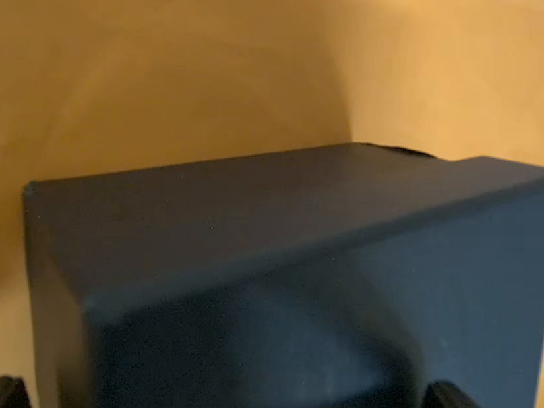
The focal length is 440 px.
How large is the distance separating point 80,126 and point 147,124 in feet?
0.066

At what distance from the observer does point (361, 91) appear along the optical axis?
0.592 ft

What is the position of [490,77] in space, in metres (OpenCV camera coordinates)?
(0.109, -0.061, 0.229)

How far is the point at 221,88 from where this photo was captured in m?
0.141

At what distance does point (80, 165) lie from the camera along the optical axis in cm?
12.1

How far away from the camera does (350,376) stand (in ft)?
0.314

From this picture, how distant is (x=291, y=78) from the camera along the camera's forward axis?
0.158 meters

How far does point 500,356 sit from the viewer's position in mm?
130

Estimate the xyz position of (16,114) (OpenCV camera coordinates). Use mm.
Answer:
(-67, -22, 107)

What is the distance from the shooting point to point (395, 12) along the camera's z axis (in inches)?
7.17

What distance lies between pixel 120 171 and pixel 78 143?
1.5cm

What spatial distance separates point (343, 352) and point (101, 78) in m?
0.090

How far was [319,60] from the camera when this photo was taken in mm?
164

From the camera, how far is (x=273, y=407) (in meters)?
0.085

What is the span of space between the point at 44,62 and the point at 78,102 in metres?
0.013

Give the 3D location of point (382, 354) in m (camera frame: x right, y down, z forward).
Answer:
(0.023, 0.029, 0.100)
